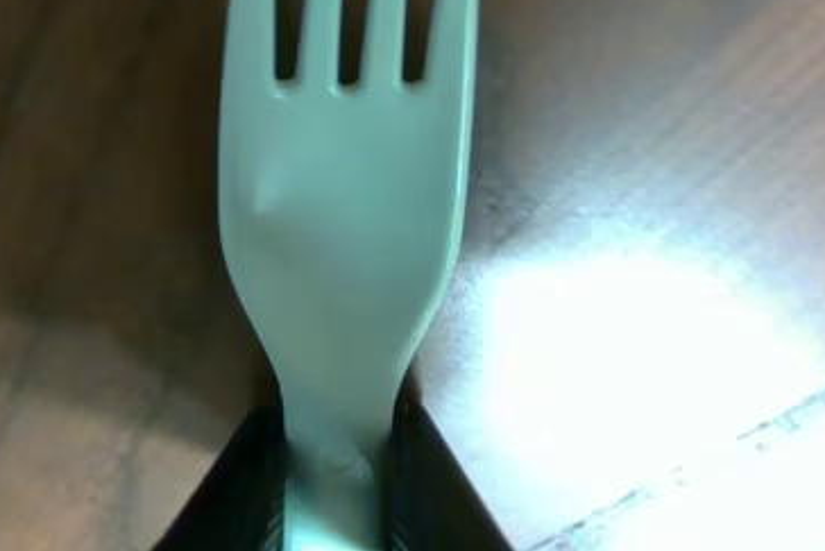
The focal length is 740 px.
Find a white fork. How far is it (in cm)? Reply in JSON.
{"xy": [345, 155], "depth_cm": 7.6}
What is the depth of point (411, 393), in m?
0.091
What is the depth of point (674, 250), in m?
0.081
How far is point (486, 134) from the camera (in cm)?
7.7
